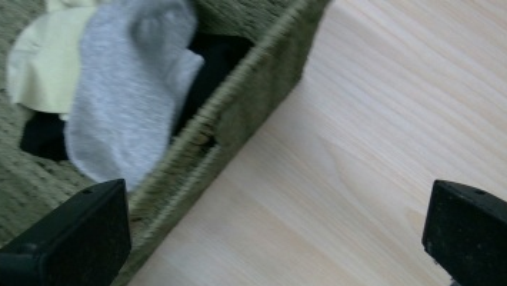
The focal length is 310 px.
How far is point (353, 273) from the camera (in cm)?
23.8
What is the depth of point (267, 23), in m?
0.209
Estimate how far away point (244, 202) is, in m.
0.246
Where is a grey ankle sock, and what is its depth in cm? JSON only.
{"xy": [142, 66], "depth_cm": 19.2}
